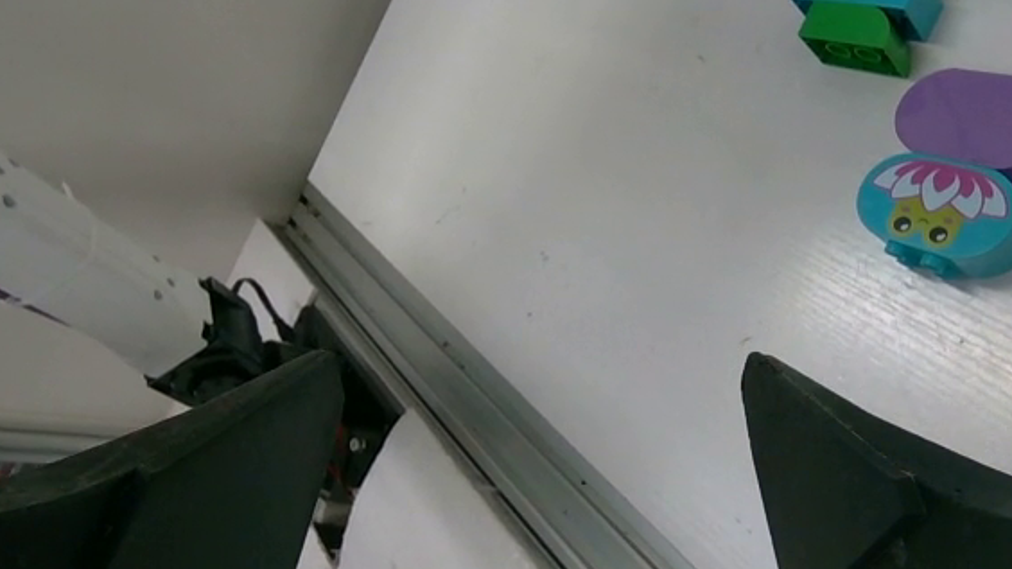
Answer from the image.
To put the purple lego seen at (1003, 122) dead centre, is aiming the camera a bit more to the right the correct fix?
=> yes
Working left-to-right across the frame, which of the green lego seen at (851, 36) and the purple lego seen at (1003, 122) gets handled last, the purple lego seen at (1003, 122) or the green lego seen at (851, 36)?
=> the purple lego
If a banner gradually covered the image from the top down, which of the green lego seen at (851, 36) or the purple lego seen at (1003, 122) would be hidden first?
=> the green lego
